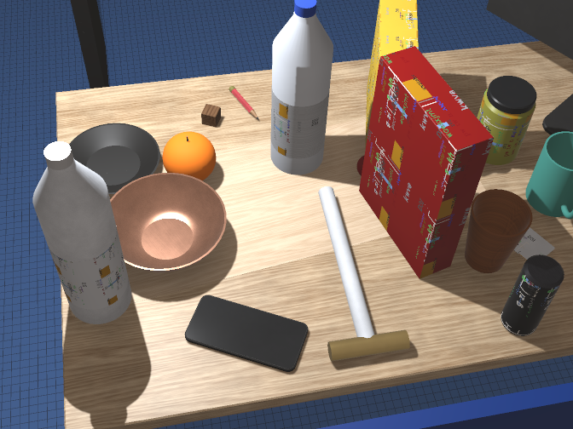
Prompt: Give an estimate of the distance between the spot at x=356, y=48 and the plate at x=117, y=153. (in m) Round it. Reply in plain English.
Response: approx 1.7 m

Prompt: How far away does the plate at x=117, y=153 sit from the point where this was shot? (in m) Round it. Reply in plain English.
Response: The depth is 1.3 m.

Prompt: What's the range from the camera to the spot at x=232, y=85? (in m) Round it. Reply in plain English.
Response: Roughly 1.4 m from the viewpoint.

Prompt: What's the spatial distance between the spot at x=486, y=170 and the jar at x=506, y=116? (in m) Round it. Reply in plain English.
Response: Close to 0.1 m.

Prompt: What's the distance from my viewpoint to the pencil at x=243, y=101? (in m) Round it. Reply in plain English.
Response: About 1.4 m from the camera.

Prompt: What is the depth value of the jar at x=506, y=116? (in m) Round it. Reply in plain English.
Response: That's 1.2 m.

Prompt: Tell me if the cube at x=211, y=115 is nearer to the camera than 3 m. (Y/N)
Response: Y

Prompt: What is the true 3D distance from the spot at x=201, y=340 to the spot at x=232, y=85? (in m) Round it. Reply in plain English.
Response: Around 0.5 m, point to point.

